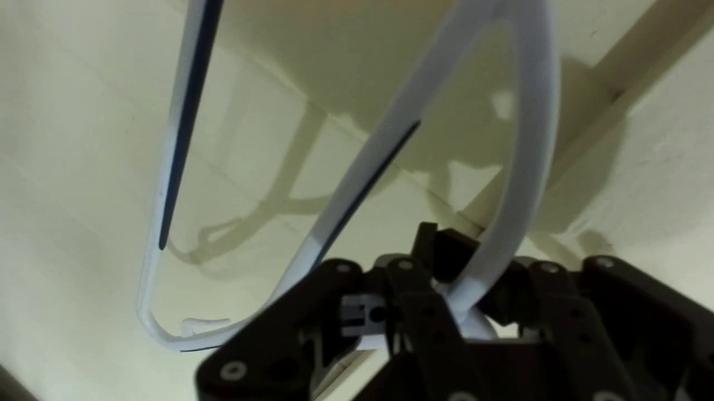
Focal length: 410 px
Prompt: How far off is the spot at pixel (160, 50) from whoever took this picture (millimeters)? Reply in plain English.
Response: The depth of the spot at pixel (160, 50) is 243mm.

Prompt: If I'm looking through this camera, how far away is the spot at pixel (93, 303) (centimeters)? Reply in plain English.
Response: From the lens, the spot at pixel (93, 303) is about 46.3cm away.

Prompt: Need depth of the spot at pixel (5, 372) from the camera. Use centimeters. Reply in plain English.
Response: The camera sees the spot at pixel (5, 372) at a depth of 80.4cm.

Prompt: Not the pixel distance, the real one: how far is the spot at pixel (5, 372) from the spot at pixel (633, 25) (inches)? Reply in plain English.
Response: From the spot at pixel (5, 372) to the spot at pixel (633, 25) it is 43.5in.

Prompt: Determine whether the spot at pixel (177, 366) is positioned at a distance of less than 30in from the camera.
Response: Yes

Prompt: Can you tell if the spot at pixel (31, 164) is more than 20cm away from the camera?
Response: Yes

